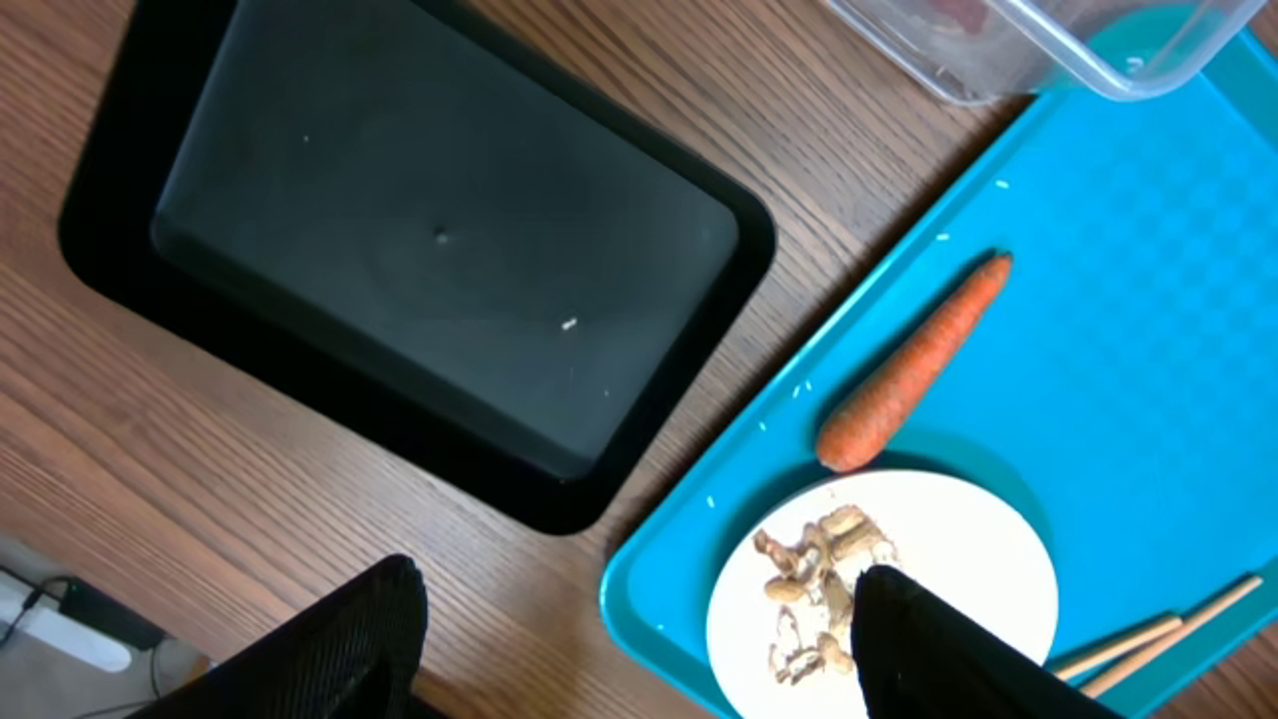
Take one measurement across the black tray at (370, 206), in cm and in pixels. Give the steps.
True size ≈ 27.8 cm
Edge pixels: (119, 61), (694, 374)
Size in the image = √((694 - 119)² + (374 - 61)²) = 655 px
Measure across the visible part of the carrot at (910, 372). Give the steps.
True size ≈ 12.9 cm
Edge pixels: (826, 467), (1011, 259)
Size in the image = √((1011 - 826)² + (467 - 259)²) = 278 px
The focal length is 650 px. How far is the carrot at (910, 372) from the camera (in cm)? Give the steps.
Depth = focal length × true size / size in the image = 650 × 12.9 / 278 = 30.2 cm
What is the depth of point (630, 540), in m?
0.341
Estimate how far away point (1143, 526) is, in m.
0.350
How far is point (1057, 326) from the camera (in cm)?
32.0
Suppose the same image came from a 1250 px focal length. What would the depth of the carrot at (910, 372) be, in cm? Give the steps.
Depth = focal length × true size / size in the image = 1250 × 12.9 / 278 = 58.0 cm
